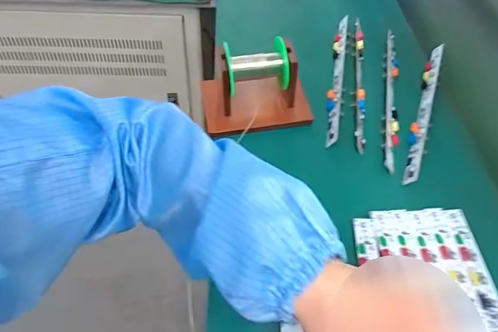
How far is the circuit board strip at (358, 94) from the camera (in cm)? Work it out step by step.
Opposite edges: (359, 20), (359, 153)
Actual span ~ 20.0 cm
Apparent span = 153 - 20 = 133 px
Focal length ~ 410 px
Distance = focal length * actual span / apparent span = 410 * 20.0 / 133 = 61.7 cm
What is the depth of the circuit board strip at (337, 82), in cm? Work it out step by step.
Opposite edges: (340, 20), (331, 146)
Actual span ~ 19.3 cm
Apparent span = sqrt((340 - 331)**2 + (146 - 20)**2) = 126 px
Distance = focal length * actual span / apparent span = 410 * 19.3 / 126 = 62.8 cm
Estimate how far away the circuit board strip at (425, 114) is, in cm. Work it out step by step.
Opposite edges: (437, 46), (408, 185)
Actual span ~ 20.4 cm
Apparent span = sqrt((437 - 408)**2 + (185 - 46)**2) = 142 px
Distance = focal length * actual span / apparent span = 410 * 20.4 / 142 = 58.9 cm
